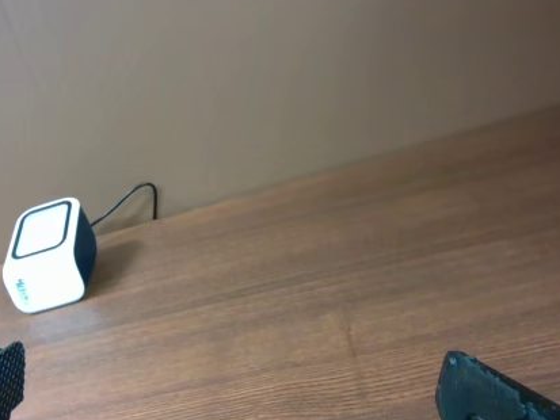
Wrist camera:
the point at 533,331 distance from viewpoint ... 0.32 m
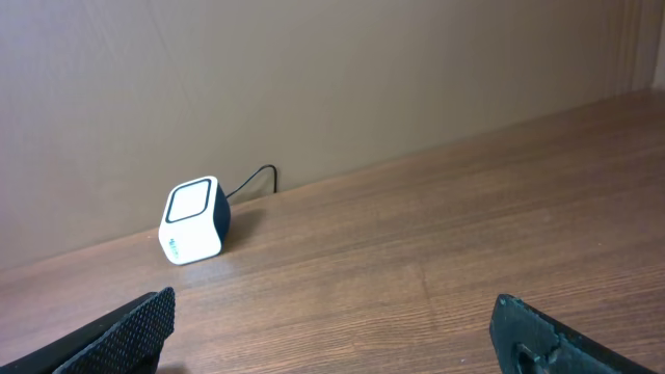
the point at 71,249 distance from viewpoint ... 0.72 m
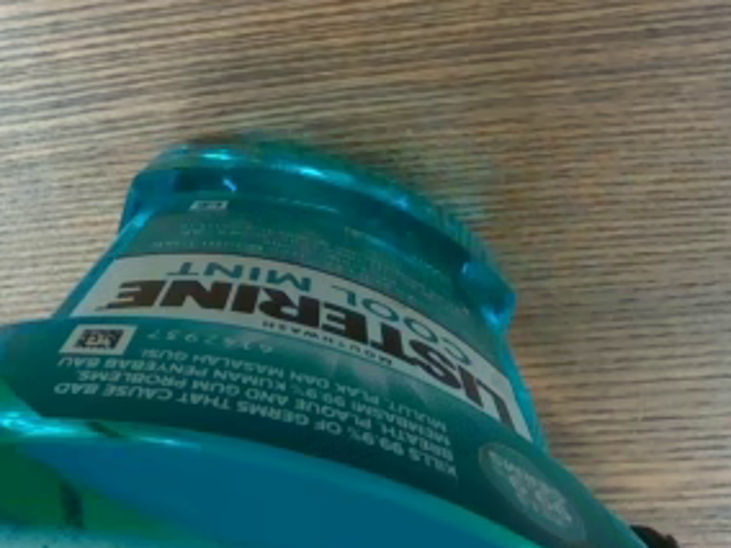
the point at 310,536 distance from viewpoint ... 0.06 m
